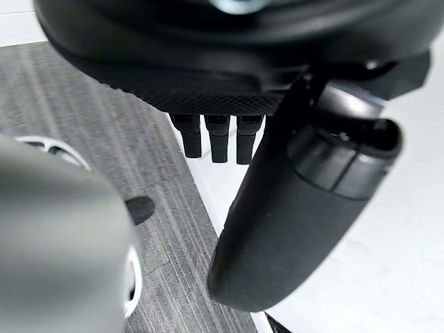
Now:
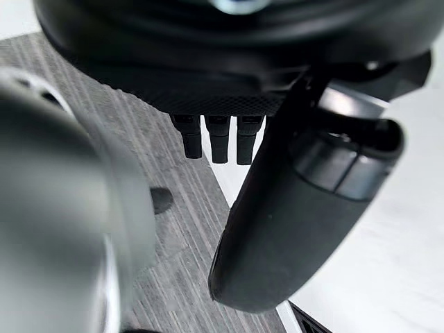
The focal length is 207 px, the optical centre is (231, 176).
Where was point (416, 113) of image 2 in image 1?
hidden
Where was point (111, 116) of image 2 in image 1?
[97, 132]
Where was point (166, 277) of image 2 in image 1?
[146, 292]
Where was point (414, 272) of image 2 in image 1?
[362, 296]
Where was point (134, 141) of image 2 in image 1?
[121, 156]
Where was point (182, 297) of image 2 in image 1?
[161, 312]
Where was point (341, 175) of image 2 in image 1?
on the gripper
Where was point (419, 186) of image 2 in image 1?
[363, 230]
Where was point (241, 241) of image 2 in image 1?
on the gripper
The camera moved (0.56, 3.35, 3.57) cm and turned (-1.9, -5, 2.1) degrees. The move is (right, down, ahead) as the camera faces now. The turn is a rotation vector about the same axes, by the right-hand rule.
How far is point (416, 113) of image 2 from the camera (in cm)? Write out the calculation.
In image 1: hidden, so can't triangulate
Depth ≈ 13.9 cm
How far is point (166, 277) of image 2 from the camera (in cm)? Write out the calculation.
In image 1: (146, 292)
Lens distortion: small
With the camera's turn undone = (146, 292) rotated by (1.9, 5, -2.1) degrees = (172, 282)
Parallax in x = 172 - 166 = 6 px, too small to triangulate
Depth ≈ 54.7 cm
